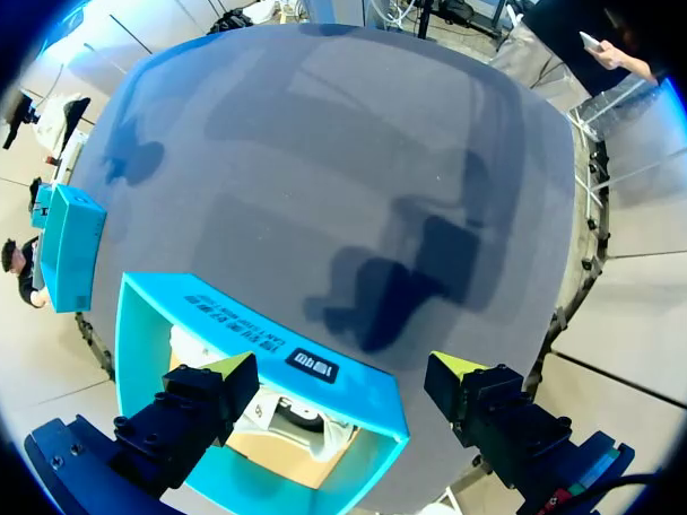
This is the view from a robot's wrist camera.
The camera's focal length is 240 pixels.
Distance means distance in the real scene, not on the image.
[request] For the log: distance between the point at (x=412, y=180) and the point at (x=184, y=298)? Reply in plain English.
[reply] Measured point to point, the point at (x=412, y=180) and the point at (x=184, y=298) are 346 mm apart.
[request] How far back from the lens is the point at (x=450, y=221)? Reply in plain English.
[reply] In camera coordinates, the point at (x=450, y=221) has a depth of 312 mm.
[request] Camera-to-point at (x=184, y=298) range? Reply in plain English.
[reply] From where the picture was taken, the point at (x=184, y=298) is about 246 mm away.
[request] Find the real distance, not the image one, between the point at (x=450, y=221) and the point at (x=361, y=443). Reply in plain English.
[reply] The real-world distance between the point at (x=450, y=221) and the point at (x=361, y=443) is approximately 340 mm.
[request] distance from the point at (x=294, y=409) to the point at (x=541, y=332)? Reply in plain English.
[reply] The point at (x=294, y=409) and the point at (x=541, y=332) are 404 mm apart.
